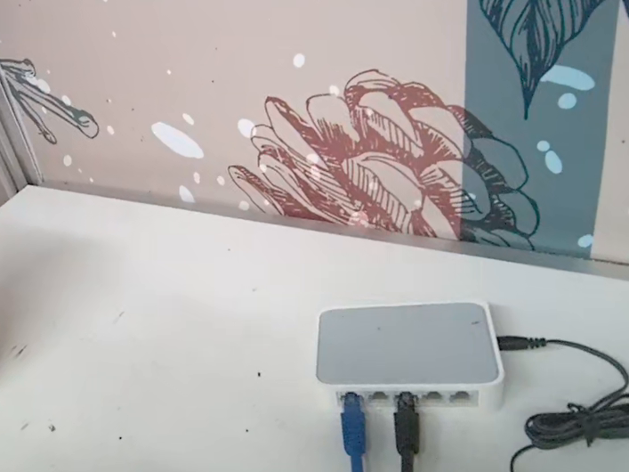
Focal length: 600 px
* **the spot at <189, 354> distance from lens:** 43.6 cm
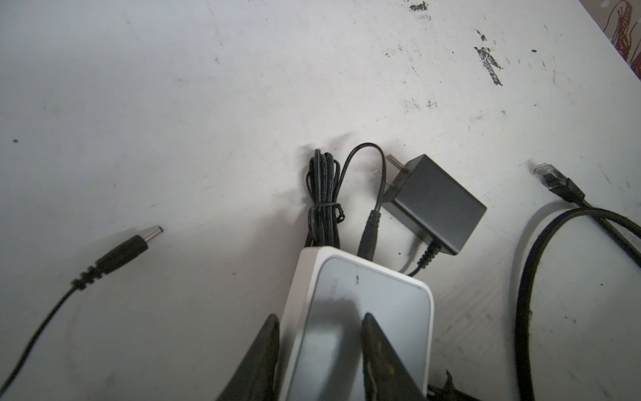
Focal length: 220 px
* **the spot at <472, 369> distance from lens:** 13.7 cm
